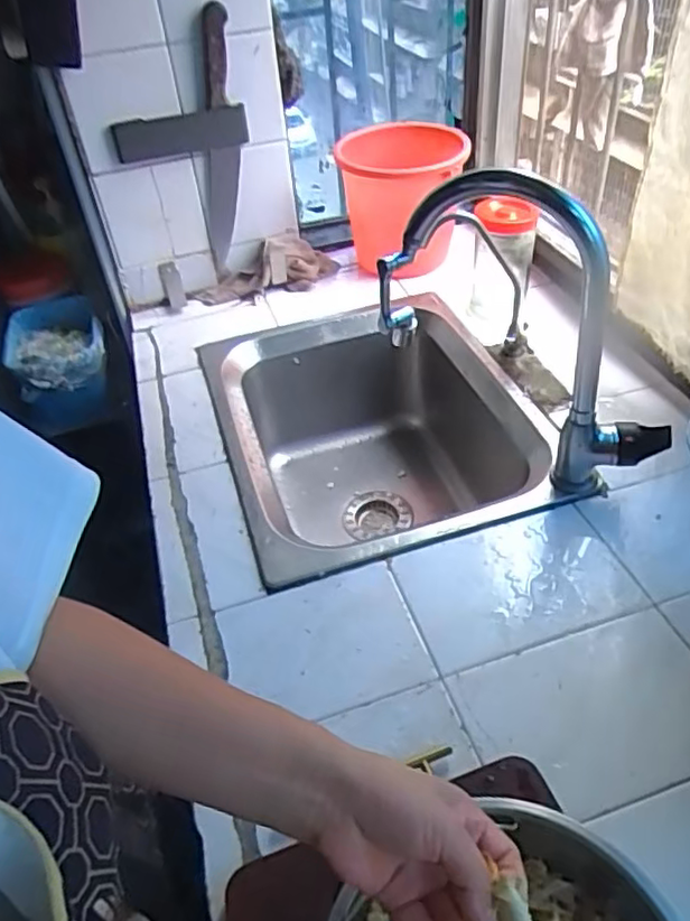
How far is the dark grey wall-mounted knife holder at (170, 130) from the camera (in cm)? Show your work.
Edges: (114, 147), (247, 125)
Real span ~ 19.7 cm
Span in the image = sqrt((247 - 114)**2 + (147 - 125)**2) = 135 px
Focal length ~ 690 px
Distance = focal length * real span / span in the image = 690 * 19.7 / 135 = 100.7 cm
